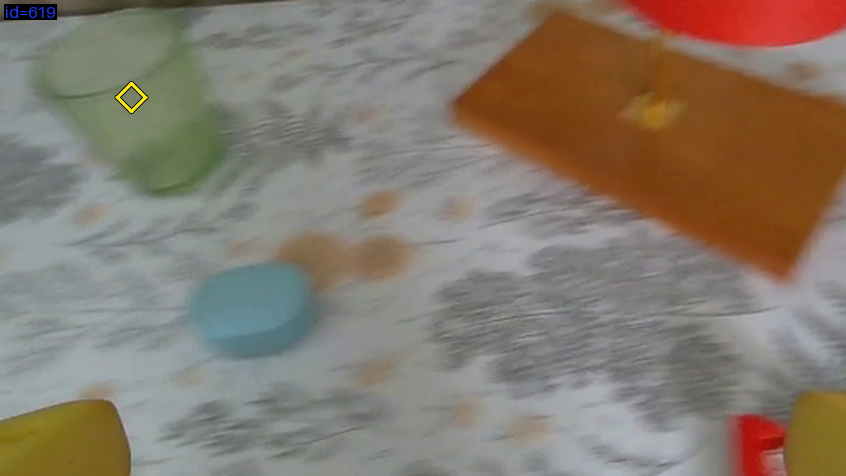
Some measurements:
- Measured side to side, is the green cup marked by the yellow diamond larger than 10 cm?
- no
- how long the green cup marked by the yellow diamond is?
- 11.0 cm
